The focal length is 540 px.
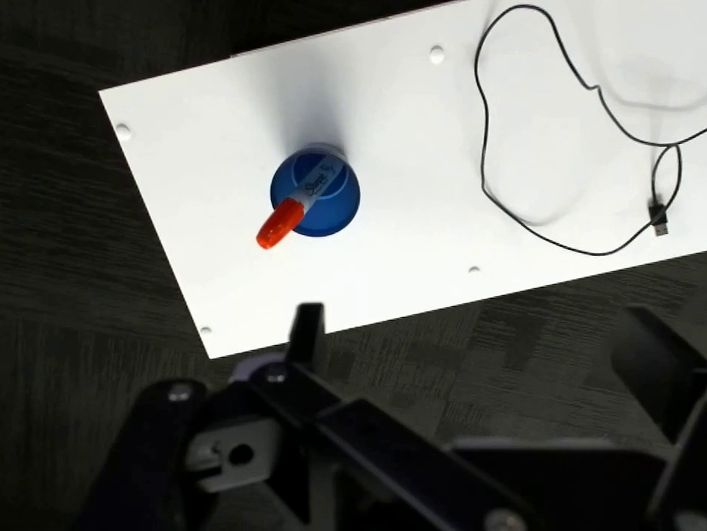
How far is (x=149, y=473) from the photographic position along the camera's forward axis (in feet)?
0.282

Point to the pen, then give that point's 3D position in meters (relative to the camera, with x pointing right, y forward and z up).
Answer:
[300,200], at (-0.044, 0.457, 0.054)

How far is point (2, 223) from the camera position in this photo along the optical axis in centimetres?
119.0

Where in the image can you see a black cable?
(492,111)

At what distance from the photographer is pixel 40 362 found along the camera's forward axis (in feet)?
4.393

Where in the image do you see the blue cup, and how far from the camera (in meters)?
[335,219], 0.479 meters

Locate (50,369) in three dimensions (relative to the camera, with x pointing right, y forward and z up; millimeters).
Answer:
(-740, 1346, -253)

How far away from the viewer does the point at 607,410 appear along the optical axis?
4.747ft

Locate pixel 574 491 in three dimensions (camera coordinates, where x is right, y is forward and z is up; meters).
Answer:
(0.035, 0.084, -0.036)

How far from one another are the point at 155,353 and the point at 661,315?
4.126 feet

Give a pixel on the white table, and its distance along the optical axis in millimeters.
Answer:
(398, 148), 522 millimeters

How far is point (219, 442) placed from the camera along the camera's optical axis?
0.109 meters

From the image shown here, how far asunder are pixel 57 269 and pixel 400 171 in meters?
1.005

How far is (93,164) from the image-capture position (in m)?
1.140

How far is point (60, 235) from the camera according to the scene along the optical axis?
3.948ft

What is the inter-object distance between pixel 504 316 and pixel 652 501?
4.215 feet

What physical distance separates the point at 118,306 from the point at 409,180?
0.973 metres

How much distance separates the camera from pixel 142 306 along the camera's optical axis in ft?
4.194

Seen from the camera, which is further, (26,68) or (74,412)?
(74,412)

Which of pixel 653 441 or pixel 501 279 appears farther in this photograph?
pixel 653 441

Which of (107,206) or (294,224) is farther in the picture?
(107,206)
